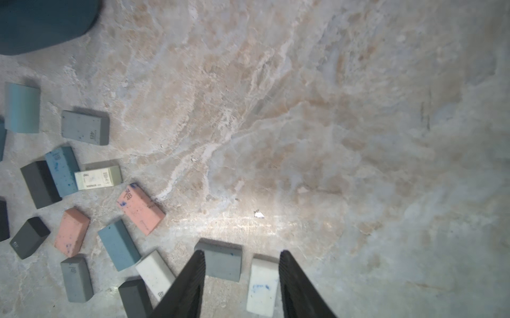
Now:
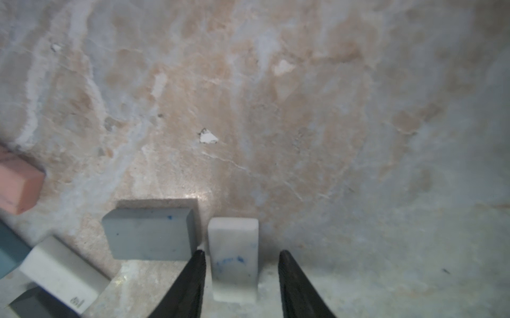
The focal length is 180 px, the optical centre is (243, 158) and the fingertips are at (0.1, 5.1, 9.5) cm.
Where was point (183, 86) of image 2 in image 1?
[251, 188]
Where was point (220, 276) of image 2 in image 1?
[253, 295]
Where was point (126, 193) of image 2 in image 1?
[207, 234]
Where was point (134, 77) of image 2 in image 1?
[227, 179]
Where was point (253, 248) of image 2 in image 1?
[275, 281]
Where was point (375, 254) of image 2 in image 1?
[348, 301]
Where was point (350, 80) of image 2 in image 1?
[336, 202]
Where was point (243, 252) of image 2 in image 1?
[269, 282]
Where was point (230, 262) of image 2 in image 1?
[261, 287]
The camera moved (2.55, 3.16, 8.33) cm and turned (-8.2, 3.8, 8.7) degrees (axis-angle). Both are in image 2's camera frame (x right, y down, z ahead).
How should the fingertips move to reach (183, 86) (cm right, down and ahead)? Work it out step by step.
In image 1: (251, 188)
Lens distortion: small, but non-square pixels can throw off triangulation
Depth ≈ 8.1 cm
Right of the camera ≈ -2.7 cm
Down from the camera ≈ -3.1 cm
From the fingertips = (right, down, depth) − fingertips = (-2.7, -3.1, 8.1) − (0.1, 5.1, 9.5) = (-2.8, -8.2, -1.4) cm
Would the fingertips close on that exact spot? no
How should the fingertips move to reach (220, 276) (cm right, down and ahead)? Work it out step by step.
In image 1: (253, 295)
Lens distortion: small
With the camera's turn undone = (253, 295) rotated by (8.2, -3.8, -8.7) degrees = (258, 256)
Disparity in x = 258 − 220 = 38 px
Pixels from centre = 258 − 243 = 15 px
Depth = (focal length × move right − pixels from centre × move ahead) / disparity = (180 × 2.55 − 15 × 8.33) / 38 = (459 − 124.95) / 38 = 334.05 / 38 = 8.8 cm
Right of the camera ≈ -1.1 cm
Down from the camera ≈ 5.4 cm
From the fingertips = (right, down, depth) − fingertips = (-1.1, 5.4, 8.8) − (0.1, 5.1, 9.5) = (-1.2, 0.3, -0.7) cm
Would the fingertips close on that exact spot? yes
